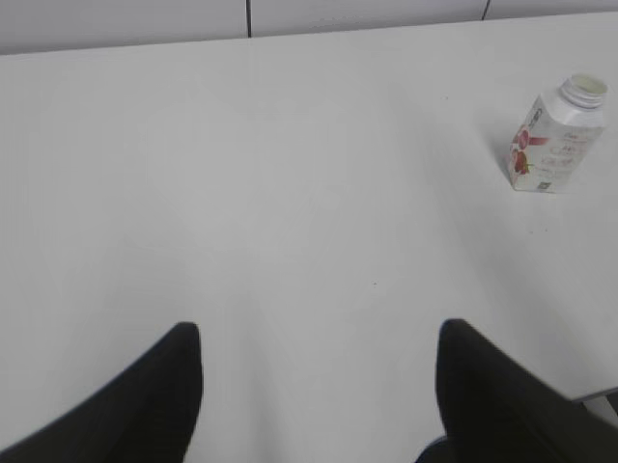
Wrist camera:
**I need to center on the bottle. Shift left or right?**
right

**How far is the bottle beyond where the jaws currently end, along the gripper axis (m)?**
0.298 m

